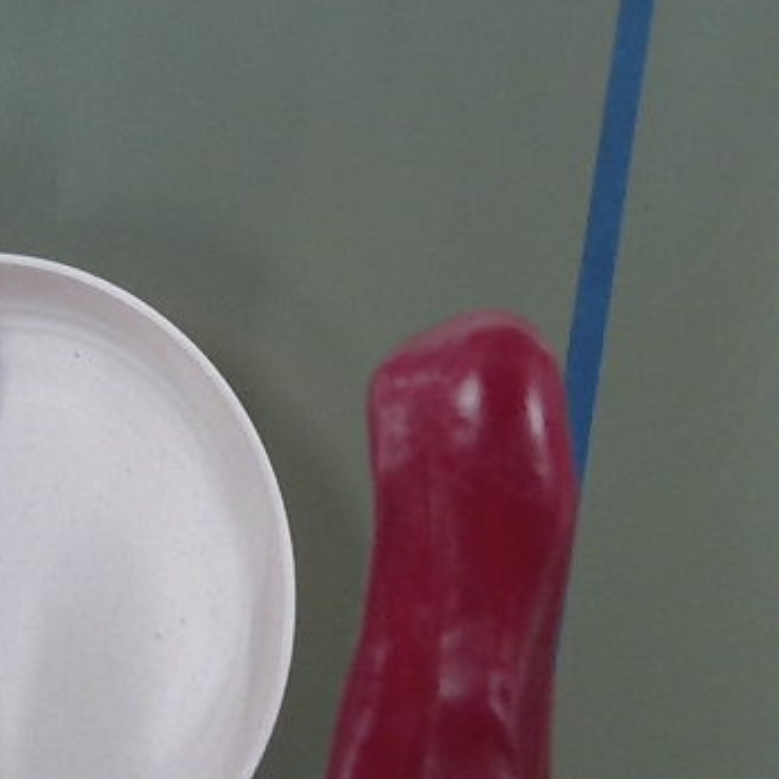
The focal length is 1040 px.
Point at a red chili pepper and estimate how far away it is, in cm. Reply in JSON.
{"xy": [455, 591], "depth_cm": 14.3}
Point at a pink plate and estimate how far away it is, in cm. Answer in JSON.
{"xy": [57, 570], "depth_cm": 32.7}
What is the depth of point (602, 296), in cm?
31.6
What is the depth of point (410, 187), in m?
0.329
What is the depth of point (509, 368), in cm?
14.7
